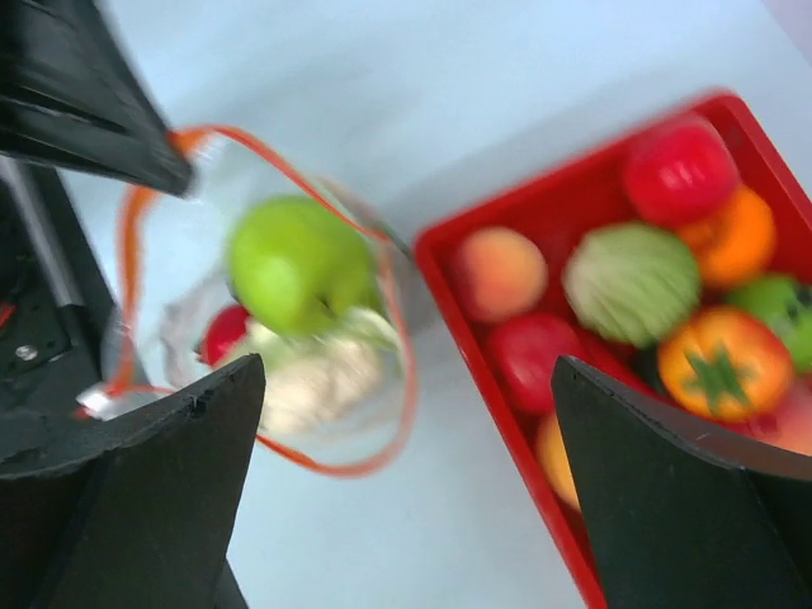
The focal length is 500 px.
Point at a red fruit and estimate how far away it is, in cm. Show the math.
Location: (680, 174)
Opposite edges: (657, 131), (701, 218)
Apparent size = √((701 - 657)² + (218 - 131)²) = 97 px
Physical size ≈ 7.2 cm
Depth = focal length × physical size / apparent size = 500 × 7.2 / 97 = 37.1 cm
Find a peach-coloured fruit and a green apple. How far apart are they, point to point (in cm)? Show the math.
Peach-coloured fruit: pixel (500, 267), depth ≈ 37.9 cm
Green apple: pixel (300, 265), depth ≈ 25.8 cm
Gap in the image plane ≈ 12.6 cm
Depth gap = 37.9 - 25.8 = 12.1 cm
Distance = √(gap in the image plane² + depth gap²) = √(12.6² + 12.1²) = 17.5 cm
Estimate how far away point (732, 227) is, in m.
0.377
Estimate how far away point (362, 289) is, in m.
0.290
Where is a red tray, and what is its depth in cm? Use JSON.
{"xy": [579, 197], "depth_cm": 43.6}
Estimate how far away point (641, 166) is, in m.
0.365
